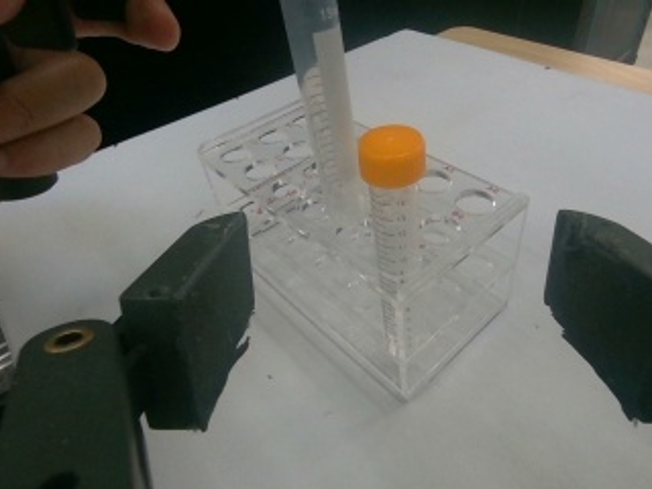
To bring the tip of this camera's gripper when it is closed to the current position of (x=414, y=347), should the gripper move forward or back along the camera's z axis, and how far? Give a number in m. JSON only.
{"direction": "forward", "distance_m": 0.072}

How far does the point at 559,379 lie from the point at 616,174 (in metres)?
0.179

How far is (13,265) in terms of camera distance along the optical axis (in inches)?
12.22

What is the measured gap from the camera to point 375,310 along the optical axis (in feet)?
0.673

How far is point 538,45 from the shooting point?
20.33 inches

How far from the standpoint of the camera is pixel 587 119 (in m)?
0.350

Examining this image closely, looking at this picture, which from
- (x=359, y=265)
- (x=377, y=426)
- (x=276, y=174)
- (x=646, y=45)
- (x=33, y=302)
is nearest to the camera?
(x=359, y=265)

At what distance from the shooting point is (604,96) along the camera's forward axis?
0.372 metres

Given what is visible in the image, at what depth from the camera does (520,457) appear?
173 millimetres

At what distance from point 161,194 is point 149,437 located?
0.196 m

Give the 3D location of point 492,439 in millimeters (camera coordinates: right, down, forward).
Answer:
(70, 82, 180)

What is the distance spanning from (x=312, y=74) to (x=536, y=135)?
0.876 feet

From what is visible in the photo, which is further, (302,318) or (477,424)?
(302,318)

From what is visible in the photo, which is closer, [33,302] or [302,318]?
[302,318]

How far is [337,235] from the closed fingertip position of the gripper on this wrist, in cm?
7.1

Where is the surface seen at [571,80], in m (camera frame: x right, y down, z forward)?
(0.236, -0.158, 0.403)

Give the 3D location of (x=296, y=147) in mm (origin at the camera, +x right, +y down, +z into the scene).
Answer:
(-15, -52, 242)

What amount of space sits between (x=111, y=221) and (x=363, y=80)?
0.903ft

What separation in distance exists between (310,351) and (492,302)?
3.83 inches

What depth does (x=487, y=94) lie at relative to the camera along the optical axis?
401 millimetres

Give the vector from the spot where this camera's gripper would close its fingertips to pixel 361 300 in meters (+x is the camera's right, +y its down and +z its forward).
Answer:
(-0.002, 0.021, 0.103)

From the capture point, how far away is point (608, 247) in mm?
79

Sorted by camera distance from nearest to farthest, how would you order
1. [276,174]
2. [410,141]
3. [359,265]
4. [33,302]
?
[410,141], [359,265], [276,174], [33,302]

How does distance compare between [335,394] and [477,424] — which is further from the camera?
[335,394]

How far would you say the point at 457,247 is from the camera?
0.168 metres

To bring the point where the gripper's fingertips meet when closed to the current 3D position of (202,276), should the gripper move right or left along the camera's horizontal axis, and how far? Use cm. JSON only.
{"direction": "left", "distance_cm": 4.1}

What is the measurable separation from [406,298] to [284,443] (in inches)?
3.59
